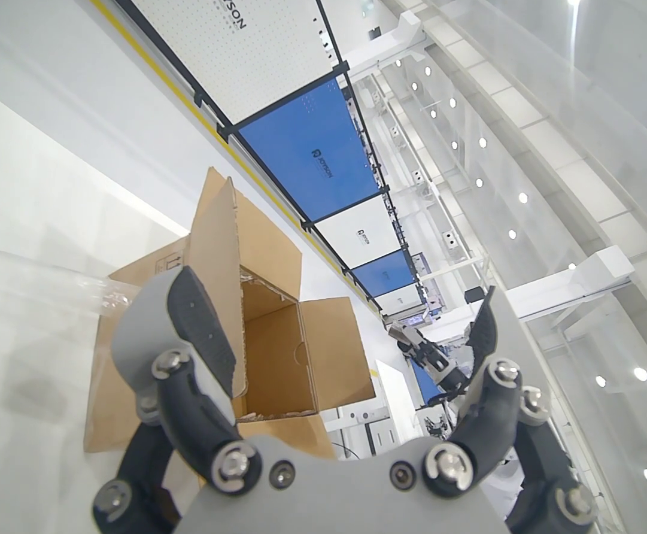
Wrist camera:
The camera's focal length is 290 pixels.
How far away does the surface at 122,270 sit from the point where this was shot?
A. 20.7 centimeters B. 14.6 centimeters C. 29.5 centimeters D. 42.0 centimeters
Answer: D. 42.0 centimeters
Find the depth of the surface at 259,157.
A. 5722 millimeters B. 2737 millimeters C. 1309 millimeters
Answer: B. 2737 millimeters
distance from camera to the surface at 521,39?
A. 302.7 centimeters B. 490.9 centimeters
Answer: B. 490.9 centimeters
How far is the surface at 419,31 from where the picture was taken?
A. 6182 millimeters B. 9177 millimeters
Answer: A. 6182 millimeters
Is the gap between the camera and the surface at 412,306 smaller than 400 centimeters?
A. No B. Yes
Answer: A. No
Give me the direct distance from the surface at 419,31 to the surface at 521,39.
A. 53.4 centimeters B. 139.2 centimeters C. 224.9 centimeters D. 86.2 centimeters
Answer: C. 224.9 centimeters
